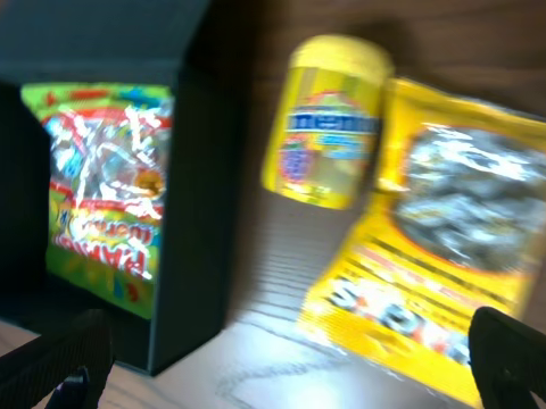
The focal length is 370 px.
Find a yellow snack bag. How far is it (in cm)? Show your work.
Location: (484, 166)
Edges: (388, 366), (500, 108)
Apparent size = sqrt((500 - 388)^2 + (366 - 108)^2) = 281 px
Physical size: about 15.9 cm
Distance from the camera = focal length * physical size / apparent size = 370 * 15.9 / 281 = 20.9 cm
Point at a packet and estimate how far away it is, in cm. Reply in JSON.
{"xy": [107, 119], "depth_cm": 27.5}
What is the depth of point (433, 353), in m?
0.207
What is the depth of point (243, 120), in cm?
27.8
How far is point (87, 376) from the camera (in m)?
0.085
